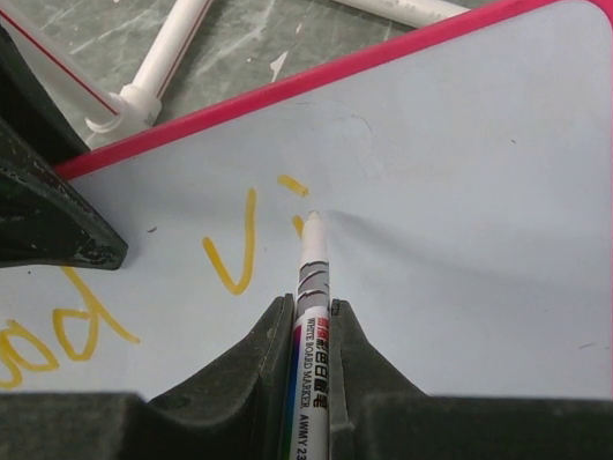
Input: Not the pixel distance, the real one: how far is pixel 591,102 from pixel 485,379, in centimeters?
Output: Somewhere around 14.1 centimeters.
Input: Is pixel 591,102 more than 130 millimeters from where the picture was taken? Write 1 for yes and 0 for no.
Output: 1
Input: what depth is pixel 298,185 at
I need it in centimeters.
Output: Roughly 19.1 centimeters from the viewpoint.
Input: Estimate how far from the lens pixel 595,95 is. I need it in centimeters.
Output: Its depth is about 17.8 centimeters.
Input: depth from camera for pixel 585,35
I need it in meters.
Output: Its depth is about 0.167 meters.
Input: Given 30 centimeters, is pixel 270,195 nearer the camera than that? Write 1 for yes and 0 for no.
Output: 1
